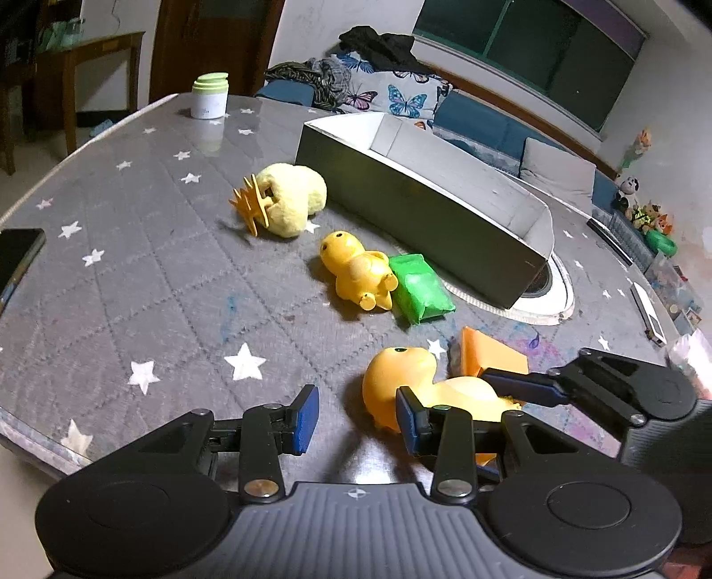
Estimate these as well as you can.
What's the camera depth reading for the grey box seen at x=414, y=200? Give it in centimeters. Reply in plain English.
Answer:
Its depth is about 29.2 cm.
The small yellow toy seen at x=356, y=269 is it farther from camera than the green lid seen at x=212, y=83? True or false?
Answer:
false
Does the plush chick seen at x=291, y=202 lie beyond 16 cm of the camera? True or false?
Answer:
true
